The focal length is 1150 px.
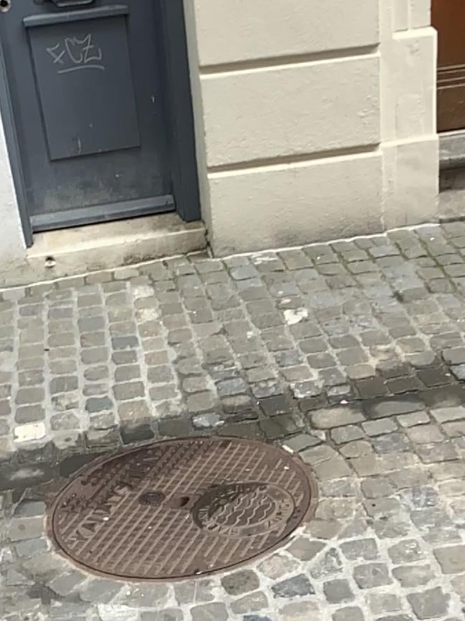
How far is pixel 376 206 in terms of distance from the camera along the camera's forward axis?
456 cm

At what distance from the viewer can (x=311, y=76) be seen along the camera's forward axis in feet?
14.0

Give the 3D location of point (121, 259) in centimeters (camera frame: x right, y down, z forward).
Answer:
(-43, -19, 446)

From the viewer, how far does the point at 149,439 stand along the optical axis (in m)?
3.35

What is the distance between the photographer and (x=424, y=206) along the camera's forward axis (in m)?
4.63

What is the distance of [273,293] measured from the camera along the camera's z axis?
163 inches

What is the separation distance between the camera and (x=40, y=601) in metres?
2.67

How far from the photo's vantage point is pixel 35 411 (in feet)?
11.6

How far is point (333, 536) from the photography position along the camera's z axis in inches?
110

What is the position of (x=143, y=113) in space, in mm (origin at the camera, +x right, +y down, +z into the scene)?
(-345, -762, 4503)

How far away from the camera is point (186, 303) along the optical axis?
13.5ft
